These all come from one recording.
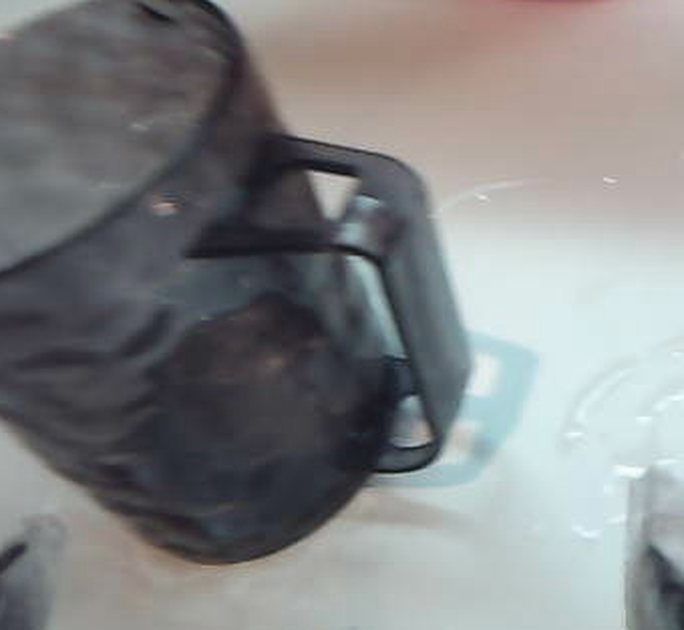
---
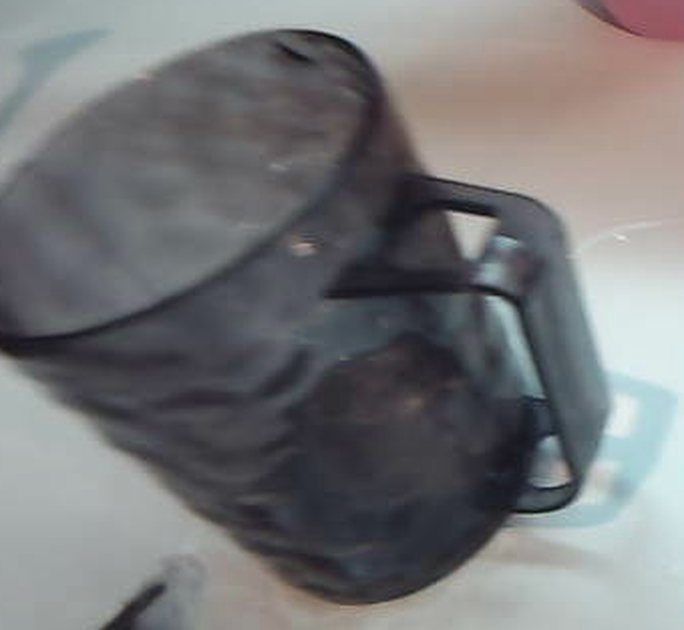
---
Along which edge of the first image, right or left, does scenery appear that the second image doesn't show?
right

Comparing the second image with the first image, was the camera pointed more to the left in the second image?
yes

